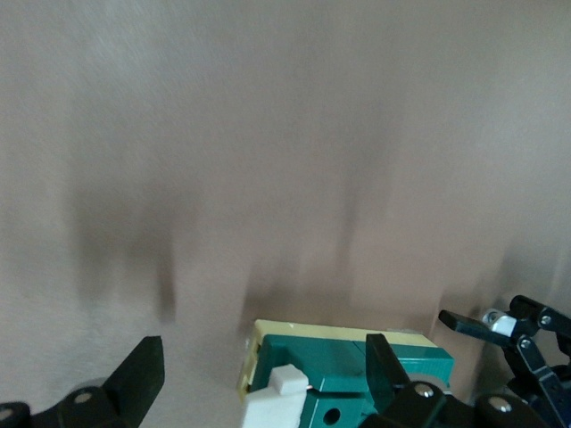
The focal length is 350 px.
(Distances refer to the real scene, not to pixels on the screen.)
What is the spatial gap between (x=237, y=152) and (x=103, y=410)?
4.49 inches

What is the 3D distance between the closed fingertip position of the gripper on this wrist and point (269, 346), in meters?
0.006

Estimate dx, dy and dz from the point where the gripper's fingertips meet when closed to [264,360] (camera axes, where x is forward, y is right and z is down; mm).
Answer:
(4, 0, 11)

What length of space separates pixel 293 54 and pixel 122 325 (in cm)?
15.4

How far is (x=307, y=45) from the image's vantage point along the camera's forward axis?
0.168m

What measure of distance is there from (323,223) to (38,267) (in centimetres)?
13.5

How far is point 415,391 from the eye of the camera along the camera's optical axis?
4.06 inches

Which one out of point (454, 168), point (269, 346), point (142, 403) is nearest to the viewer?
point (142, 403)

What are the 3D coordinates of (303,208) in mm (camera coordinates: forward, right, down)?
(184, 9, -4)

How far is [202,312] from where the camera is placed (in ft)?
0.575

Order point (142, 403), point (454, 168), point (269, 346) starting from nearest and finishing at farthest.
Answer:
1. point (142, 403)
2. point (269, 346)
3. point (454, 168)

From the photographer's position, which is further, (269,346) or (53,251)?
(269,346)

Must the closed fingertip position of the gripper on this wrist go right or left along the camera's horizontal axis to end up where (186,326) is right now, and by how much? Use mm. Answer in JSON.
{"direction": "left", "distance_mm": 40}

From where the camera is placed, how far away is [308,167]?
0.592 feet

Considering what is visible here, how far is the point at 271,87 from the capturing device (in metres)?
0.166

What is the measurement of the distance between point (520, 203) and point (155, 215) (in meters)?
0.240

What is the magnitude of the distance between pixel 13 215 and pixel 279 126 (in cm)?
12.1

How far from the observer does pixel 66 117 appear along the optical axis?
0.140 meters

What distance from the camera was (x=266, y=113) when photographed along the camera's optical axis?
168 mm

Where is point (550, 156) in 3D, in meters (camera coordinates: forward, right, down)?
(0.242, 0.186, -0.042)

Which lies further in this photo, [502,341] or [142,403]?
[502,341]

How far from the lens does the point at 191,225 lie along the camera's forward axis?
165 millimetres

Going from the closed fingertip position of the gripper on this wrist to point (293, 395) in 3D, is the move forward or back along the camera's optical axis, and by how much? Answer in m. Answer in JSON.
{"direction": "back", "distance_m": 0.019}

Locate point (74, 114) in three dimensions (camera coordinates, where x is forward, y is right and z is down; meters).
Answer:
(0.141, -0.088, -0.041)

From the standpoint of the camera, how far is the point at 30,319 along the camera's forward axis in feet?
0.489

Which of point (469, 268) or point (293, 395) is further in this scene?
point (469, 268)

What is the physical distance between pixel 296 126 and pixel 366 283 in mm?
101
